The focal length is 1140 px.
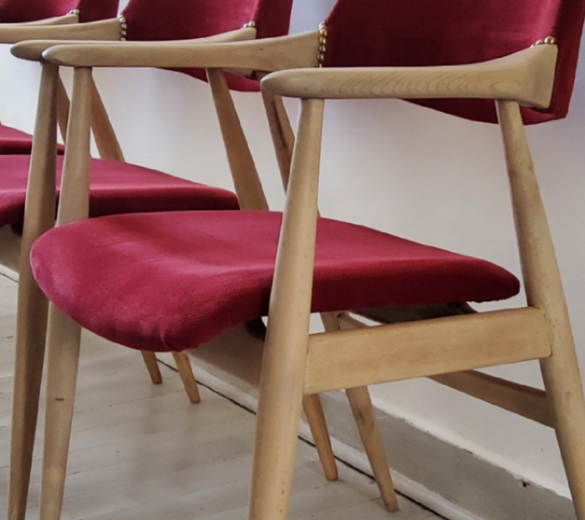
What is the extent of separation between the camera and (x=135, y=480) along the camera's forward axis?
178 centimetres

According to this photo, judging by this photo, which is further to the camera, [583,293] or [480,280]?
[583,293]

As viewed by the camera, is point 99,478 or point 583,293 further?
point 99,478

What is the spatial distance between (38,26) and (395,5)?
62cm

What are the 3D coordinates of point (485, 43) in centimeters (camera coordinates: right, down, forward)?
(23, -25, 138)

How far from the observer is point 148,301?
107 centimetres

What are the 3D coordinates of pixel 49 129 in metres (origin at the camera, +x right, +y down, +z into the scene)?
(-0.30, -0.16, 1.38)

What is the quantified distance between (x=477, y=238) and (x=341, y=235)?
1.19ft

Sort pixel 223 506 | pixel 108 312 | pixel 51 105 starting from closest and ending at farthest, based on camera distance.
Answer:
pixel 108 312 → pixel 51 105 → pixel 223 506

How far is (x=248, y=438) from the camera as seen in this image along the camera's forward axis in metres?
1.98

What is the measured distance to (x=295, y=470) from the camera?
1.85m

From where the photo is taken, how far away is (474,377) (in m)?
1.33

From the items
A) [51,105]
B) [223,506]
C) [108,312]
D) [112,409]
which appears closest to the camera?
[108,312]

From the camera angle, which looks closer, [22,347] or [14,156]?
[22,347]

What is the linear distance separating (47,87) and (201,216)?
0.81ft

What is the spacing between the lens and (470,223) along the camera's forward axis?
5.42 feet

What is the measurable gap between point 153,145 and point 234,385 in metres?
0.58

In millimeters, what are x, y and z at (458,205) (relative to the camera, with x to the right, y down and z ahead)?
(237, -77, 1666)

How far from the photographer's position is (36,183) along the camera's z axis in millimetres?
1395

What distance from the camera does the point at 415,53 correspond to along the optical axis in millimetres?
1480

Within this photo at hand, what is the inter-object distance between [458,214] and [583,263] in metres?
0.24

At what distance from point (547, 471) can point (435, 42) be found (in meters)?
0.60

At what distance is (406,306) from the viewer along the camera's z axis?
48.5 inches
